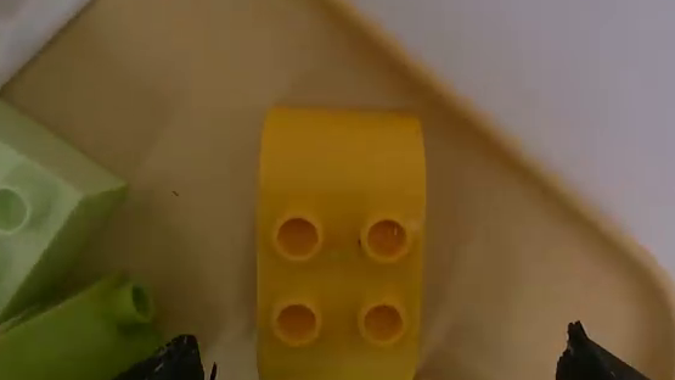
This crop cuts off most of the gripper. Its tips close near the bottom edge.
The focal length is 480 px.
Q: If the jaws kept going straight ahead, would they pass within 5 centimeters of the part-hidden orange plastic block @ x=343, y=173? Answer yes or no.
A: yes
